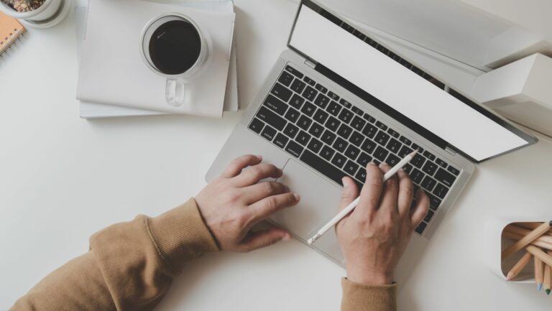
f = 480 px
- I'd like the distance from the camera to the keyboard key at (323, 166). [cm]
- In this image, the depth of the keyboard key at (323, 166) is roughly 62.8 cm.
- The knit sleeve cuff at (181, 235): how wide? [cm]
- For the knit sleeve cuff at (181, 235), the width is 8.7 cm.
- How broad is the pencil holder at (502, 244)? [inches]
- The span of the pencil holder at (502, 244) from edge to edge is 3.4 in.
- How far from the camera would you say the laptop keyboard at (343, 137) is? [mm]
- The camera is separated from the laptop keyboard at (343, 137) by 630 mm.
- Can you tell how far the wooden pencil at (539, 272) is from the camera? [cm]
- The depth of the wooden pencil at (539, 272) is 59.8 cm.
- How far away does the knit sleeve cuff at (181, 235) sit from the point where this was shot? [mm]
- From the lens, the knit sleeve cuff at (181, 235) is about 593 mm away.
